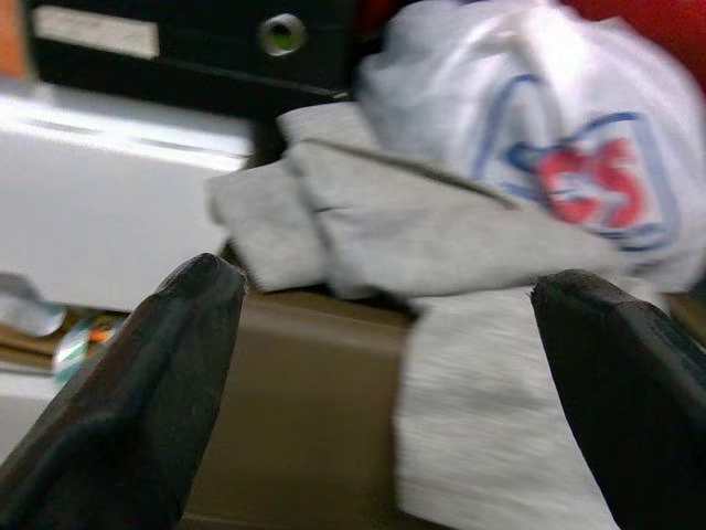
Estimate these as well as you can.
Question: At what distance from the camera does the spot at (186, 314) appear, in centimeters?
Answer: 7.1 centimeters

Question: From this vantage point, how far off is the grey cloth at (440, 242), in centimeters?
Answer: 23.5 centimeters

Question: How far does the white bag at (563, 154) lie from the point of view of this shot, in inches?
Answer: 11.6 inches

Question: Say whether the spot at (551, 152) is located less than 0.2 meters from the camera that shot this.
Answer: no

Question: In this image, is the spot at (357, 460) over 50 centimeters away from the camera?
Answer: no

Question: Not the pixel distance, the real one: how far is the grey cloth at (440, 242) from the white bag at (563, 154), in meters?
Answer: 0.126 meters

